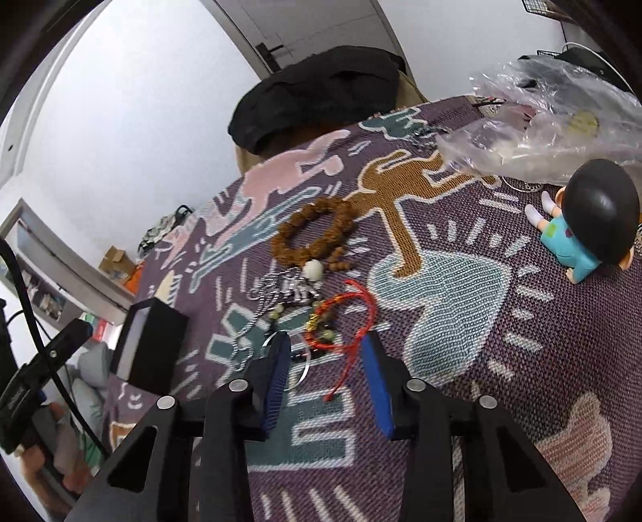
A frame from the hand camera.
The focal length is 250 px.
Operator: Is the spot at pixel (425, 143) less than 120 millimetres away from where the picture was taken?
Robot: No.
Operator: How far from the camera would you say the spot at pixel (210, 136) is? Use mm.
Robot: 1341 millimetres.
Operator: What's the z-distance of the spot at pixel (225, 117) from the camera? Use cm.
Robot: 126.6 centimetres.
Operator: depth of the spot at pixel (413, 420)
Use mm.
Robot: 65 millimetres.
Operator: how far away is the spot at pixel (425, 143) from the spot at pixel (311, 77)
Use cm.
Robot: 41.5 centimetres.
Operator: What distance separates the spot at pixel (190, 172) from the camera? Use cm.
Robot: 150.6 centimetres.
